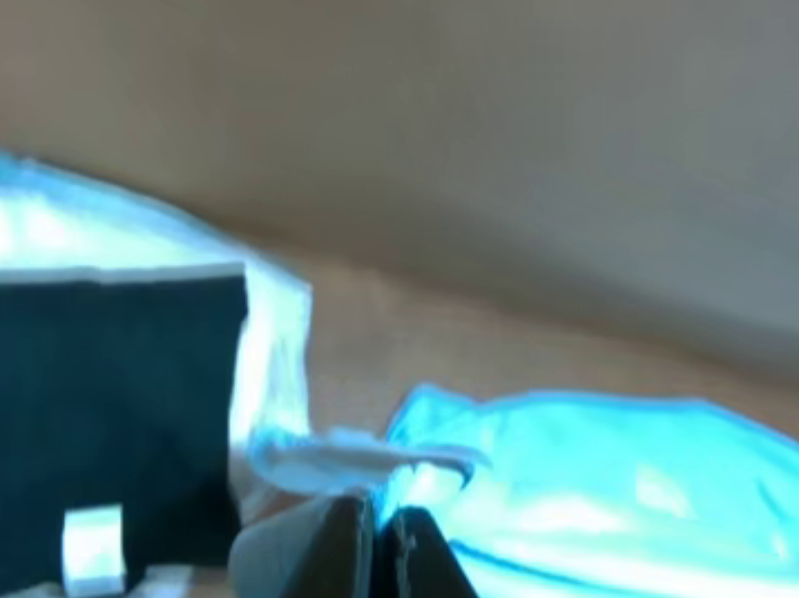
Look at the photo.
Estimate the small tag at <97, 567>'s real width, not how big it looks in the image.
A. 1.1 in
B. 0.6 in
A.

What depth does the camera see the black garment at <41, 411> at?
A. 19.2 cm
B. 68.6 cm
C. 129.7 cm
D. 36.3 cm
D.

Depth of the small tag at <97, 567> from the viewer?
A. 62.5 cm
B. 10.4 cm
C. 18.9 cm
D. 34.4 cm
D.

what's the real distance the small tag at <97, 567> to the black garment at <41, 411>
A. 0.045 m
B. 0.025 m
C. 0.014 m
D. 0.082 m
D.

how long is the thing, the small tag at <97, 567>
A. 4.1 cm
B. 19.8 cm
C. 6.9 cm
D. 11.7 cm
A.

